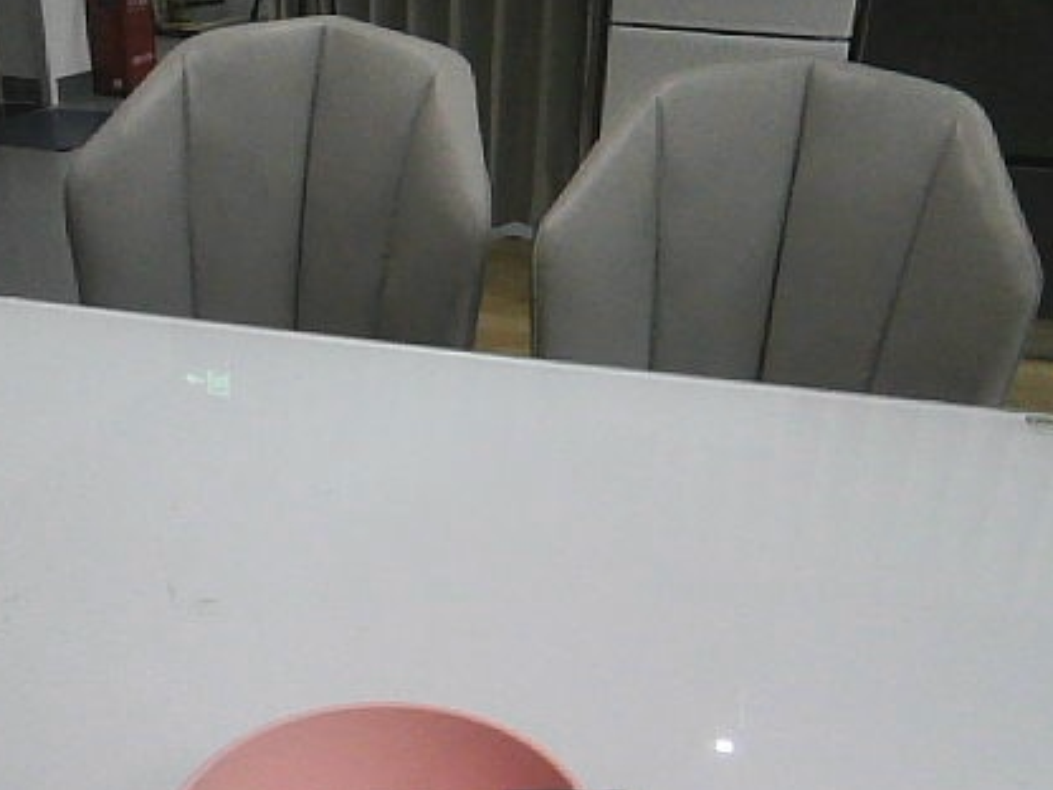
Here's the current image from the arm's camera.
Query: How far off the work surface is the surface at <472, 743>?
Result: It's 0.052 m up.
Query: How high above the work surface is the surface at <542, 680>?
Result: It's 0.000 m up.
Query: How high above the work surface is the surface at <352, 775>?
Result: Its height is 0.035 m.
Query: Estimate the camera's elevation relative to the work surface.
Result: The camera is at 0.317 m.
